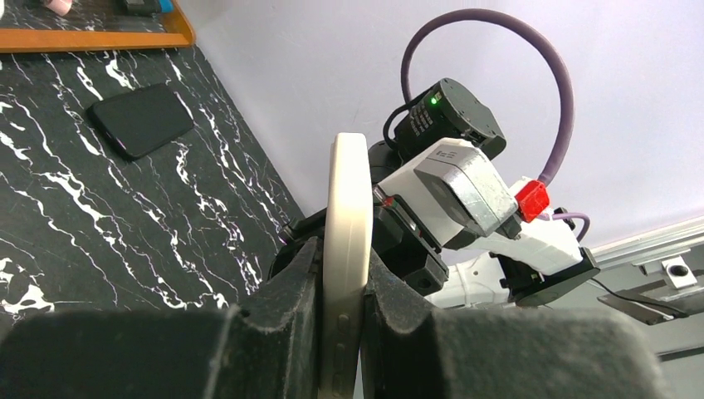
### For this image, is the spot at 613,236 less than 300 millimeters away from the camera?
No

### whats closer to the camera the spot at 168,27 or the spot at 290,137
It's the spot at 168,27.

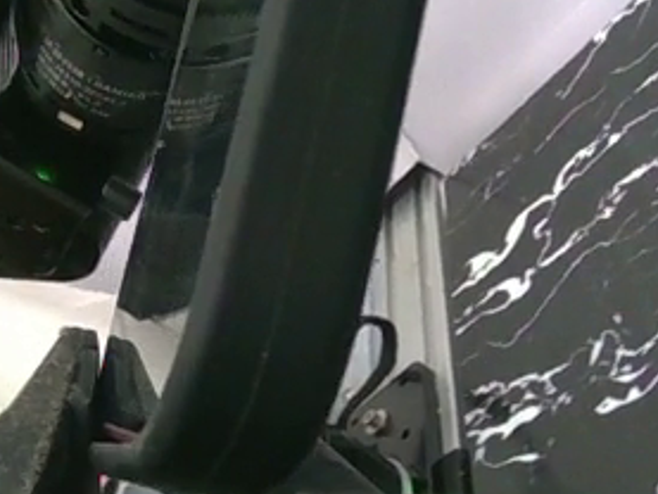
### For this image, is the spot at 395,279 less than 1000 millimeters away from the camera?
Yes

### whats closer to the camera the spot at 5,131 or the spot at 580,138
It's the spot at 5,131.

